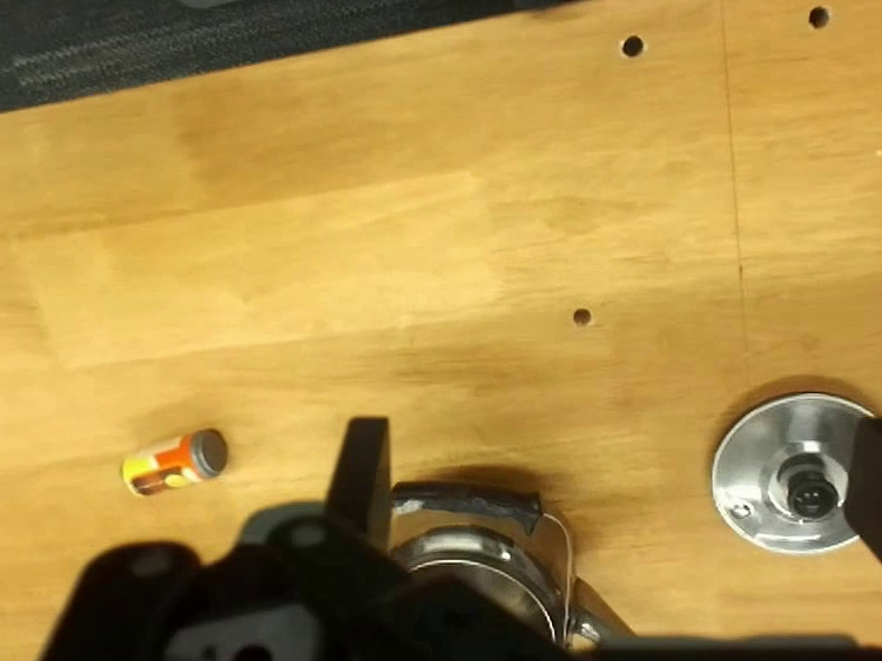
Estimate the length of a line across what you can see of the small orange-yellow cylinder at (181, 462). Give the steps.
Actual span ≈ 6.2 cm
Edge pixels: (125, 483), (226, 446)
Apparent span = √((226 - 125)² + (483 - 446)²) = 108 px
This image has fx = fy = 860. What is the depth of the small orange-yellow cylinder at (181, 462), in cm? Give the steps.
Distance from the camera = focal length · actual span / apparent span = 860 · 6.2 / 108 = 49.4 cm
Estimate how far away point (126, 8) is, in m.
1.272
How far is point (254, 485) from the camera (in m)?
0.516
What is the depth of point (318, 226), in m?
0.453
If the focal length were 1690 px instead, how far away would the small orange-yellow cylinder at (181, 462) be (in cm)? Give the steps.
Distance from the camera = focal length · actual span / apparent span = 1690 · 6.2 / 108 = 97.0 cm
